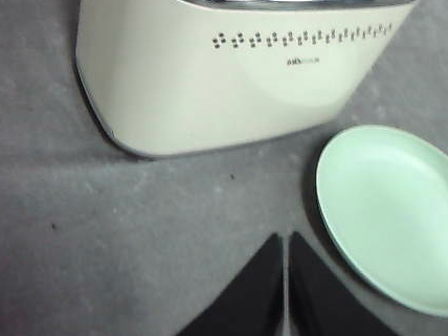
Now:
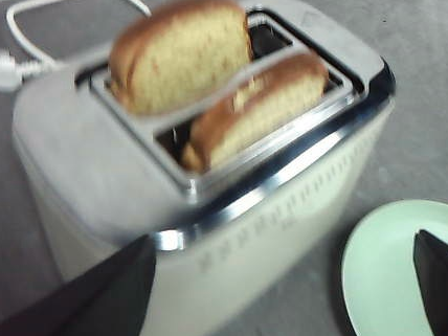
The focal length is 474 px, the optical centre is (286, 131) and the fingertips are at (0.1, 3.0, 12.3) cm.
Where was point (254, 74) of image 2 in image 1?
out of view
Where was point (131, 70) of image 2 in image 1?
out of view
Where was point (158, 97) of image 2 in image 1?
out of view
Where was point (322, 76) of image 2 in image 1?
out of view
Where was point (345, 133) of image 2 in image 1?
out of view
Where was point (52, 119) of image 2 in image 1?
out of view
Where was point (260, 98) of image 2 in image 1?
out of view
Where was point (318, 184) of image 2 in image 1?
[329, 39]
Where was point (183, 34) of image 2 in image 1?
out of view
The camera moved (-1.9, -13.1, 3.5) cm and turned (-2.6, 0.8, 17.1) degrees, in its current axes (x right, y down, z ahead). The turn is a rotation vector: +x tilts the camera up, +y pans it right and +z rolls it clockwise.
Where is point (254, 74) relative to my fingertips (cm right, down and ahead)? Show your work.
In image 1: out of view, so can't triangulate
Depth ≈ 27.0 cm
Right of the camera = (x − centre x) × depth ÷ focal length = (254 − 286) × 27.0 ÷ 474 = -1.8 cm
Down from the camera = (y − centre y) × depth ÷ focal length = (74 − 131) × 27.0 ÷ 474 = -3.2 cm
Offset = (right, down, depth) − fingertips = (-1.8, -3.2, 27.0) − (0.1, 3.0, 12.3) = (-1.9, -6.2, 14.7) cm
Between the fingers? no
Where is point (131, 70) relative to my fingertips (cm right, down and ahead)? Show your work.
In image 1: out of view, so can't triangulate
Depth ≈ 28.9 cm
Right of the camera = (x − centre x) × depth ÷ focal length = (131 − 286) × 28.9 ÷ 474 = -9.5 cm
Down from the camera = (y − centre y) × depth ÷ focal length = (70 − 131) × 28.9 ÷ 474 = -3.7 cm
Offset = (right, down, depth) − fingertips = (-9.5, -3.7, 28.9) − (0.1, 3.0, 12.3) = (-9.6, -6.7, 16.6) cm
Between the fingers? no
